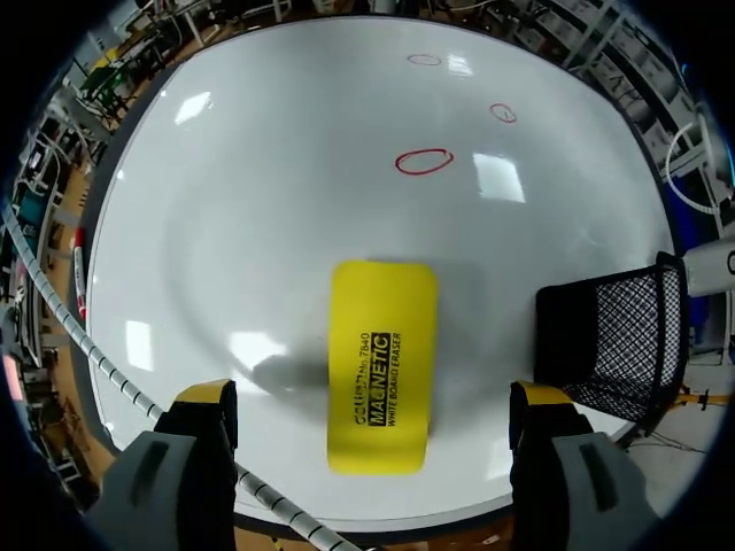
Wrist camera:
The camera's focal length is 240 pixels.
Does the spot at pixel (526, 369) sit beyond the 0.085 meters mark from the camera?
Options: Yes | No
Yes
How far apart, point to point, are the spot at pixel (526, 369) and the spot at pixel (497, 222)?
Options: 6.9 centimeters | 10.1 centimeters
10.1 centimeters
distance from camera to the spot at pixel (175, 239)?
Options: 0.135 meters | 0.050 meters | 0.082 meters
0.135 meters
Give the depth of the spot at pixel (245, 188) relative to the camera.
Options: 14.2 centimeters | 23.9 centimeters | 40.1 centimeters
14.2 centimeters
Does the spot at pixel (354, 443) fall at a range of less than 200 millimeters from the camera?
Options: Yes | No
Yes
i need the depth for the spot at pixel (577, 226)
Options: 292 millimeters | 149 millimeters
149 millimeters
